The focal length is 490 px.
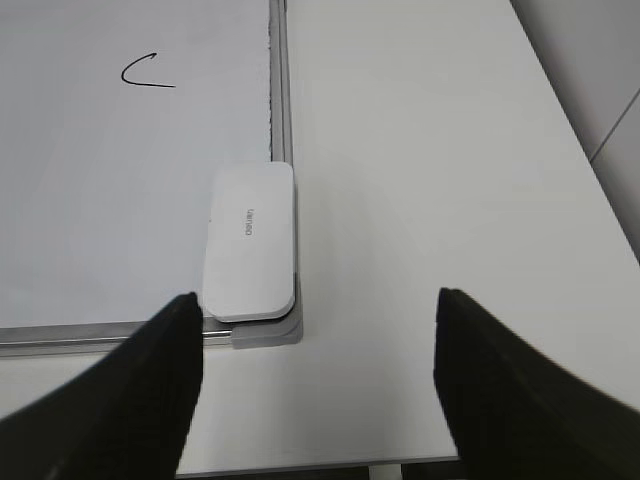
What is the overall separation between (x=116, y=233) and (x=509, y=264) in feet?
0.985

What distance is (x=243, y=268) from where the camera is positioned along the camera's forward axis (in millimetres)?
319

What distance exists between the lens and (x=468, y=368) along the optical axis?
9.8cm

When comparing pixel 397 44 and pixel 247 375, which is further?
pixel 397 44

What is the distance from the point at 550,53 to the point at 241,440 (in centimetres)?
49.2

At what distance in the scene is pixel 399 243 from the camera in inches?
15.08

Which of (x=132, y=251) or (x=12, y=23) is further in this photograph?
(x=12, y=23)

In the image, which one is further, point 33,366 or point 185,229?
point 185,229

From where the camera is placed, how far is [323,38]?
53.3cm

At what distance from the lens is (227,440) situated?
299 millimetres

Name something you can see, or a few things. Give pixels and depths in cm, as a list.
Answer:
- white table [420, 201]: 40.8 cm

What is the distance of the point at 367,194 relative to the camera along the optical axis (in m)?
0.411

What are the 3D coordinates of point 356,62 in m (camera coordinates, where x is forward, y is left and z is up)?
(0.511, -0.035, 0.165)

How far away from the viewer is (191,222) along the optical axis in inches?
15.12

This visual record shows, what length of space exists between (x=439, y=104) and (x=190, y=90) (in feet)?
0.788

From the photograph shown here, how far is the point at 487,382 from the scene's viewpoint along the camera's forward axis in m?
0.089

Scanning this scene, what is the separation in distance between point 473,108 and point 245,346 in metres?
0.312

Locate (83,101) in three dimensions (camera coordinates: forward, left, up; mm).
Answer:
(460, 222, 112)
